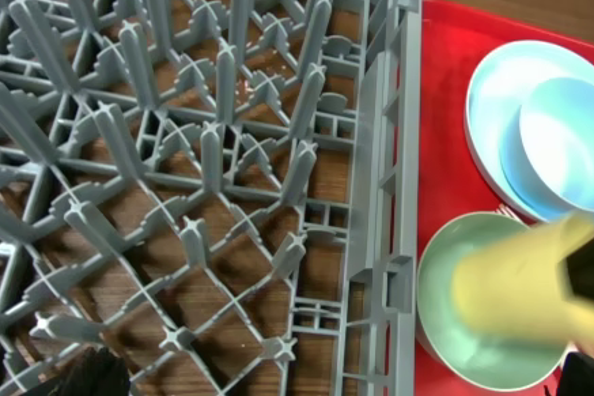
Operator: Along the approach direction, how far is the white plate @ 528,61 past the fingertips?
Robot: 36.7 cm
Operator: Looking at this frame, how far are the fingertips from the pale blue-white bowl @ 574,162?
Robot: 38.4 cm
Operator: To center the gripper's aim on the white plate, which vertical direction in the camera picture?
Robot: up
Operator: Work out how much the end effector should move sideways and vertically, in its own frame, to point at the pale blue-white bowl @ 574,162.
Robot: right: 21.2 cm and down: 5.8 cm
